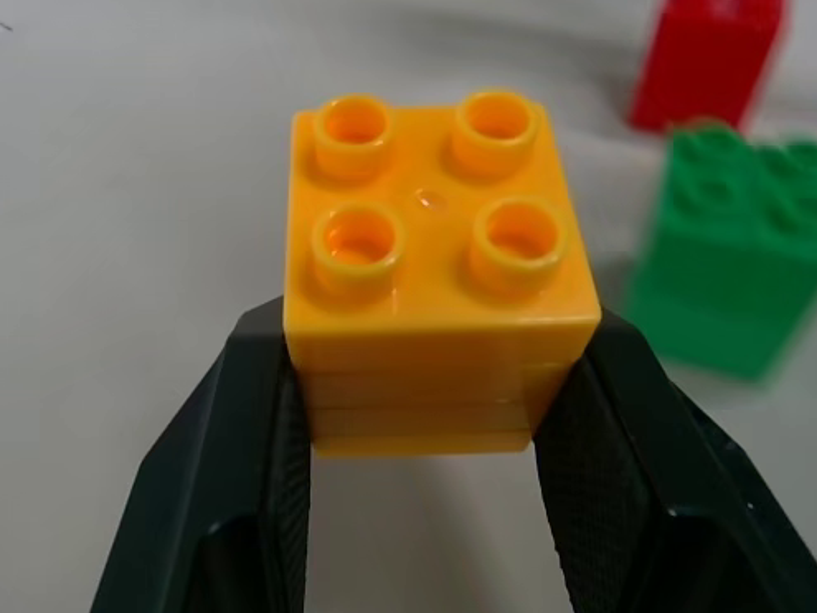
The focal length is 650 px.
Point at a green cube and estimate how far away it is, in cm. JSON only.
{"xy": [746, 245], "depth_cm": 11.3}
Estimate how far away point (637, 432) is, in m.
0.063
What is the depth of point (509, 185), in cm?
7.8
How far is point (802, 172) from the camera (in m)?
0.120
